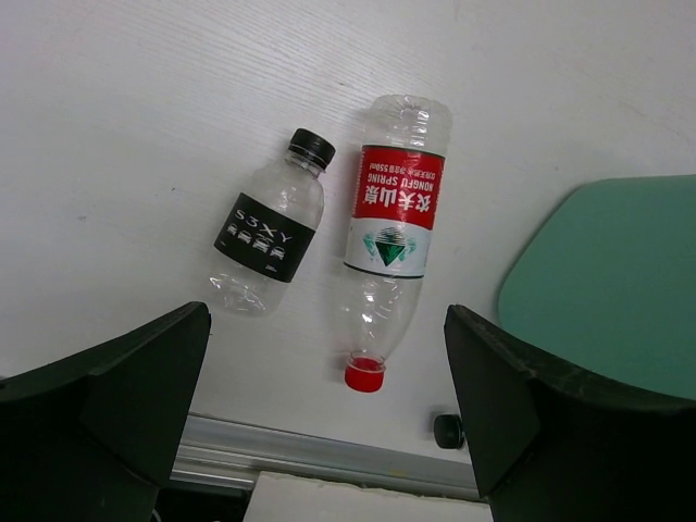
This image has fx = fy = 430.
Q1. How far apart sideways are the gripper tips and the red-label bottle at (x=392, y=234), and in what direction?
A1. 1.6 in to the right

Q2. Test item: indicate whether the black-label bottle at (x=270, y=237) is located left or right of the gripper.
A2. left

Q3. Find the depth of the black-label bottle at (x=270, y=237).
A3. about 11.1 in

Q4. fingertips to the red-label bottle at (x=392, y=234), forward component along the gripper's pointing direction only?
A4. about 5.0 in

